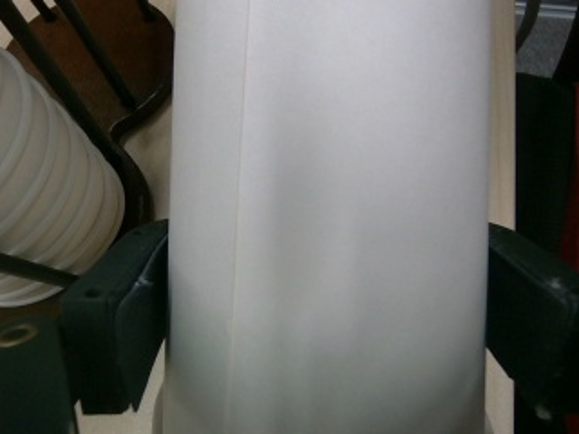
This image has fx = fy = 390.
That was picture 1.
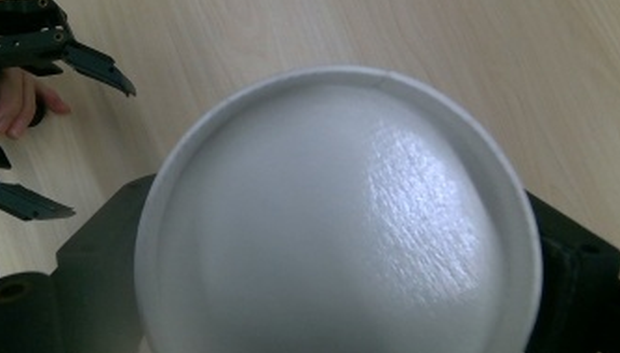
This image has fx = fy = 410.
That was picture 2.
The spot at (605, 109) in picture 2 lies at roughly 12.9 in from the camera.
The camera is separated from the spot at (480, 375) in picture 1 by 2.8 in.
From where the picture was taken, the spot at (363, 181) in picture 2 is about 3.1 in away.
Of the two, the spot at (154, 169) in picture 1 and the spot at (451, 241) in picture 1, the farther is the spot at (154, 169) in picture 1.
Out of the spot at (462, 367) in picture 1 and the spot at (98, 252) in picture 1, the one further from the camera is the spot at (98, 252) in picture 1.
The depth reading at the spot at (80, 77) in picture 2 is 12.1 in.
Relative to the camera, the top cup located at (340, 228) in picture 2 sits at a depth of 3.1 in.
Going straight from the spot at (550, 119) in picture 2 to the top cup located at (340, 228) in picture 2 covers 12.2 in.
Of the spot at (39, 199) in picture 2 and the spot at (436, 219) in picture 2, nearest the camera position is the spot at (436, 219) in picture 2.
